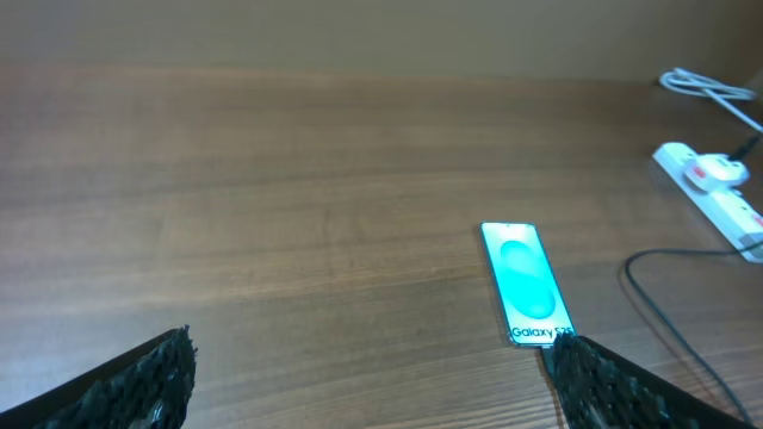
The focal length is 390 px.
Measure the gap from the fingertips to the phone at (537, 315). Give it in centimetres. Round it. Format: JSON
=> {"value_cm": 33}
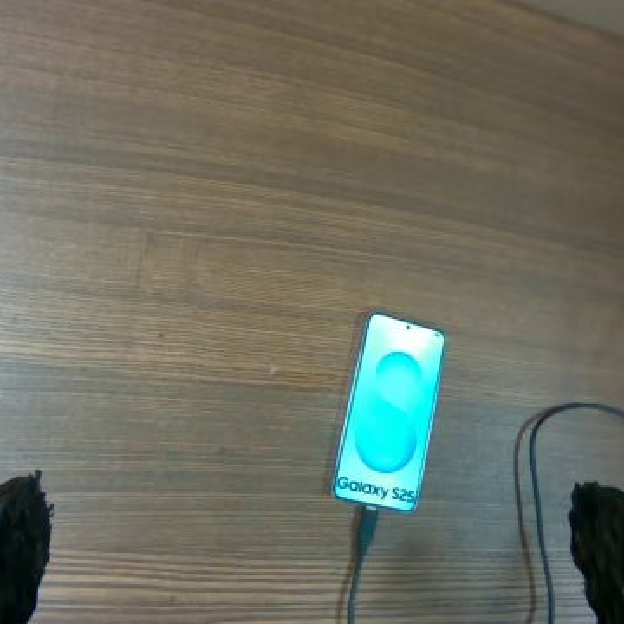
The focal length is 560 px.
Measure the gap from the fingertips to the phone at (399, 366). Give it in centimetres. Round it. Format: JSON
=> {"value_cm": 36}
